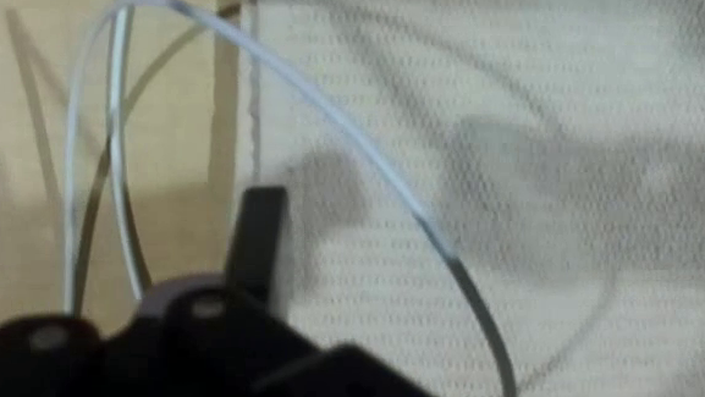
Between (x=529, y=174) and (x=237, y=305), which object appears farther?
(x=529, y=174)

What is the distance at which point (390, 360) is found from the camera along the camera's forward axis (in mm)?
270

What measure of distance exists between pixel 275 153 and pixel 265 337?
0.153 meters

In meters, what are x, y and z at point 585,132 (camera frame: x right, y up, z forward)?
(0.071, 0.020, 0.271)

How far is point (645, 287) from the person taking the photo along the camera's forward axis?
0.278 metres

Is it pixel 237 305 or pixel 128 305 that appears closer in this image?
pixel 237 305

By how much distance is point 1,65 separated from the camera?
0.263m

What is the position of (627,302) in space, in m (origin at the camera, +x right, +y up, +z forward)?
(0.085, -0.032, 0.277)

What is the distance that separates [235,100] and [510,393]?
12.1cm

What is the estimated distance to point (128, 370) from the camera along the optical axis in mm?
113

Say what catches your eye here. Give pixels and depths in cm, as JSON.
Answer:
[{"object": "pale folded cloth", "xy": [681, 0], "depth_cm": 27.2}]

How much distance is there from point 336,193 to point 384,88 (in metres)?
0.034

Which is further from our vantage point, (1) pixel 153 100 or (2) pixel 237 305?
(1) pixel 153 100

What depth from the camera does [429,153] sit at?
0.872ft

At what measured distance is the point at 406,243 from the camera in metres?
0.267

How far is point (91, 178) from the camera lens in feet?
0.880

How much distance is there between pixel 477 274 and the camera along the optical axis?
27.0 centimetres

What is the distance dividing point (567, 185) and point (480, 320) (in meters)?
0.049
